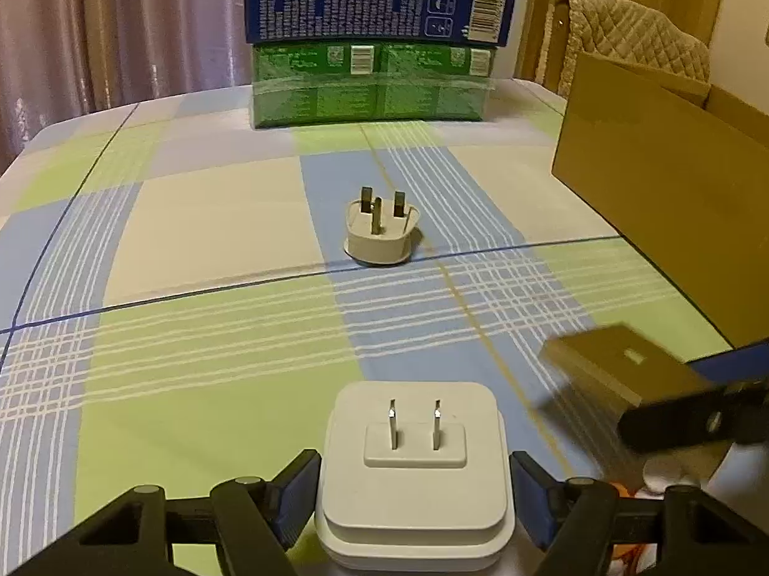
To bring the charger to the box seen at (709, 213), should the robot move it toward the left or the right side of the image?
right
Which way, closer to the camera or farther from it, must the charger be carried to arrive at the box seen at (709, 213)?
farther
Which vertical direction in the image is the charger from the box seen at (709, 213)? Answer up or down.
down
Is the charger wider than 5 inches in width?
no
